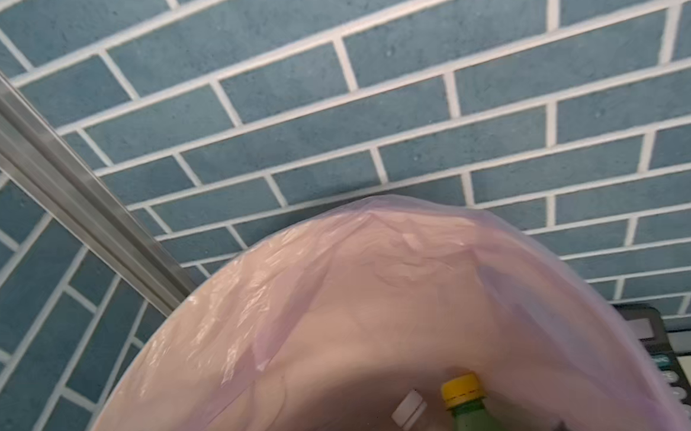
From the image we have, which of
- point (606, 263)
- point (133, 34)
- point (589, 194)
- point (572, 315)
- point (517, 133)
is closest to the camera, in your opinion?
point (572, 315)

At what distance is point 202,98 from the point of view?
29.0cm

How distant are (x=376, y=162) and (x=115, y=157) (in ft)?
0.72

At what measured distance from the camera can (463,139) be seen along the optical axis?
29.7 centimetres

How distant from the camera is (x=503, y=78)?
0.858 ft

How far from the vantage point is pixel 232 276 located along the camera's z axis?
0.26 meters

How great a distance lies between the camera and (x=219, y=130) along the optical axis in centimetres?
30.8

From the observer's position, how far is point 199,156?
0.33 meters

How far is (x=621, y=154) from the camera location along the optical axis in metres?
0.29

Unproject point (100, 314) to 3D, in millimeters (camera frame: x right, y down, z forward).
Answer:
(-223, 84, 362)

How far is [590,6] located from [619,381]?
7.58 inches

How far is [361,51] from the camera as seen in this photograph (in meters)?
0.26

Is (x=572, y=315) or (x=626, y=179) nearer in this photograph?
(x=572, y=315)

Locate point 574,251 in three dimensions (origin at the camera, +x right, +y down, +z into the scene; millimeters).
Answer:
(210, 32, 366)

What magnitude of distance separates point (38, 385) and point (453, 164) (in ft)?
1.16

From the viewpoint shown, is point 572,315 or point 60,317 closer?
point 572,315

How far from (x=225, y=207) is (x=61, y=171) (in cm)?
13.1

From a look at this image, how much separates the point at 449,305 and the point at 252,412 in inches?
6.26

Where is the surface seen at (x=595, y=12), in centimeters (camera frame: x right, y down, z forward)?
(14.5, -10.9, 23.1)

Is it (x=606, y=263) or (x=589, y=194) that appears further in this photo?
(x=606, y=263)

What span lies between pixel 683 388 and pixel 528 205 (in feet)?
0.74

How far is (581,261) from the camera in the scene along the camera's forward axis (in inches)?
14.71

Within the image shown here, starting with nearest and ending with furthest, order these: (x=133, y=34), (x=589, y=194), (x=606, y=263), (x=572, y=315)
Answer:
(x=572, y=315), (x=133, y=34), (x=589, y=194), (x=606, y=263)
